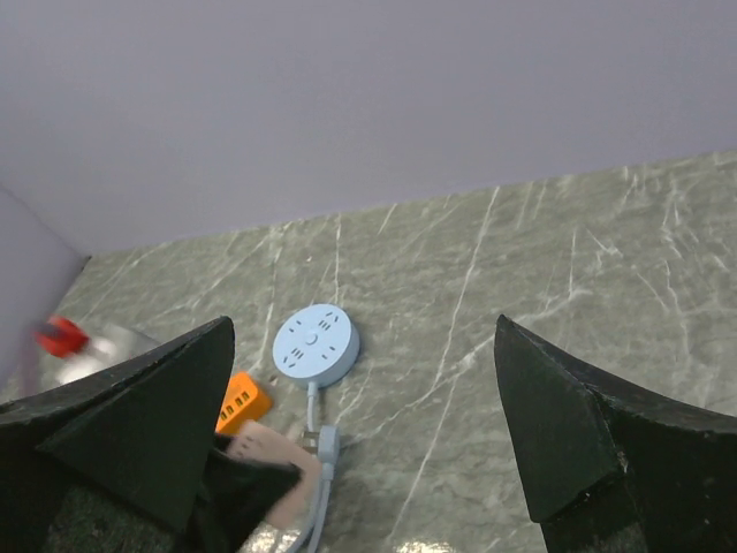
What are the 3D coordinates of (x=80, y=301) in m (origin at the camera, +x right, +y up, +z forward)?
(-0.527, -0.049, 0.796)

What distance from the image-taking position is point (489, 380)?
45.9 cm

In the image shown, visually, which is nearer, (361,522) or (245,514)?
(245,514)

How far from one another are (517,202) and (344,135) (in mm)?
248

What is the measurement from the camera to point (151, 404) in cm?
9.9

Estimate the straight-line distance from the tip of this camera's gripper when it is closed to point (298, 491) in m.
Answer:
0.258

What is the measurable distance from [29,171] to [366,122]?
1.926 feet

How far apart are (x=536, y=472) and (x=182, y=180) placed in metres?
0.726

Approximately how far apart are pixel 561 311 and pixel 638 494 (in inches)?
17.62

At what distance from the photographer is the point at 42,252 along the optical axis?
850mm

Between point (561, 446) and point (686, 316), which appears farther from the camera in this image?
point (686, 316)

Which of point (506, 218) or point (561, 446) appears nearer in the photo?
point (561, 446)

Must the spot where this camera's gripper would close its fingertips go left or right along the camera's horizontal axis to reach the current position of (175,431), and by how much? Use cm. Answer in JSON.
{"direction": "left", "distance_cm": 4.4}

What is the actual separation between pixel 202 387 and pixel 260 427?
26.0 cm

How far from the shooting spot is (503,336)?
5.42 inches

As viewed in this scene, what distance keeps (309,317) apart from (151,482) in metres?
0.456

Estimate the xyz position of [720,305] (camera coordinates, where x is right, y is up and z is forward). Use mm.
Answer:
(331, -31, 432)

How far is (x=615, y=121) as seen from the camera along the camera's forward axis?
1.787 ft

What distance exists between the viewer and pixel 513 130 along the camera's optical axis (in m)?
0.572

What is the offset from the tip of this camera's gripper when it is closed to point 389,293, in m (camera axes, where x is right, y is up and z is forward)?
(0.021, -0.006, 0.426)

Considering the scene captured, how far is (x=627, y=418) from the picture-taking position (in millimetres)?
71

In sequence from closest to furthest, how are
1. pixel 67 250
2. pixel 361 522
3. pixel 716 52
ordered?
pixel 361 522, pixel 716 52, pixel 67 250

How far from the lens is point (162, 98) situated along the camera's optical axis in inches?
23.78

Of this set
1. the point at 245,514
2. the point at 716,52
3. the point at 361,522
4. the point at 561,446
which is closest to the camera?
the point at 561,446

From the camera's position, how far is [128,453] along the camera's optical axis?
9.0 cm

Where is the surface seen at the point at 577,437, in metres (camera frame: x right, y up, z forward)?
(0.038, -0.031, 0.085)

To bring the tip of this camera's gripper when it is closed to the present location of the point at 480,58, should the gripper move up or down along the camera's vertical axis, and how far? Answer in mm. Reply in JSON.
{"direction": "up", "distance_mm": 262}
